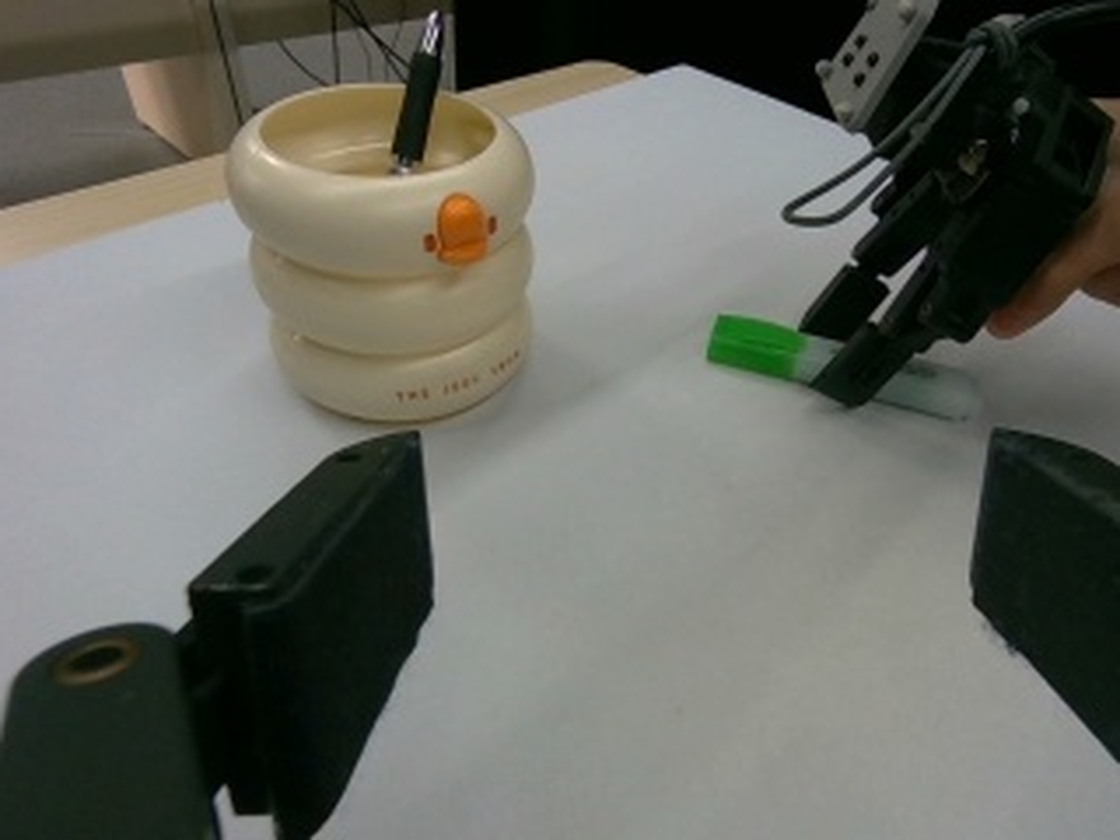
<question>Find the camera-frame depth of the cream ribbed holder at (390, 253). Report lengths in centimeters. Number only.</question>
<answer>24</answer>
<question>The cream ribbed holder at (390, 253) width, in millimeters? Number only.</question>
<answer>95</answer>
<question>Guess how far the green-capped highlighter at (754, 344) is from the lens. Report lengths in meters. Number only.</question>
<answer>0.33</answer>
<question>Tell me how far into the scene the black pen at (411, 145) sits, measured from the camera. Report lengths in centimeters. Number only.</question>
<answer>28</answer>
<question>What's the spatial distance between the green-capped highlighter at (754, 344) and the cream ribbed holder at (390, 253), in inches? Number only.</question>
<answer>6</answer>
